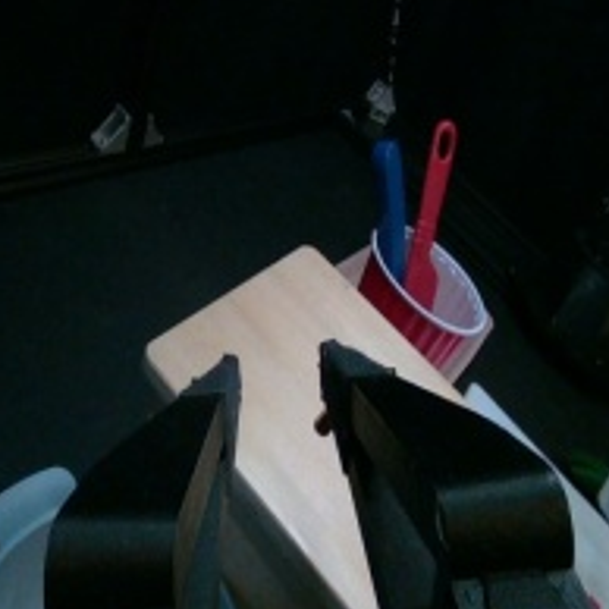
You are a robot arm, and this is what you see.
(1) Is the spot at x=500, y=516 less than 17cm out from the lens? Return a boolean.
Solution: true
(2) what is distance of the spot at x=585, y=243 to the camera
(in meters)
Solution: The spot at x=585, y=243 lies at roughly 0.627m from the camera.
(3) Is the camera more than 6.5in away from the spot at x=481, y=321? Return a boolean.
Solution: true
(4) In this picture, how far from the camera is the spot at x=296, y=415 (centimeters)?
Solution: The spot at x=296, y=415 is at a depth of 24.0cm.
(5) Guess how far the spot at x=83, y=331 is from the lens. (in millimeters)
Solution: The spot at x=83, y=331 appears at a camera distance of 337mm.
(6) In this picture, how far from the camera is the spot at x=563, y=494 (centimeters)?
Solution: The camera is separated from the spot at x=563, y=494 by 7.7cm.
